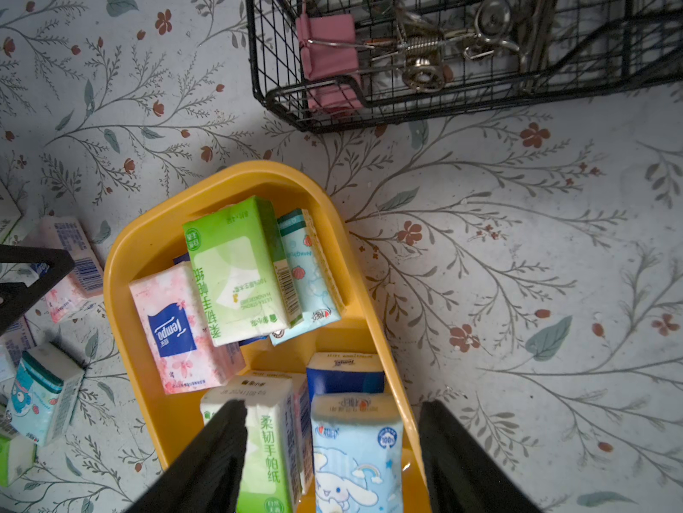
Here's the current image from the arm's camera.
The camera is separated from the yellow storage box near (116, 275) by 7.3 in.
The range from the camera to the spot at (330, 316) is 7.6 in.
The depth of the spot at (461, 320) is 8.0 in.
The spot at (352, 107) is at a depth of 6.5 in.
Measured from the camera, the closer of the spot at (125, 335) and the spot at (100, 53) is the spot at (125, 335).
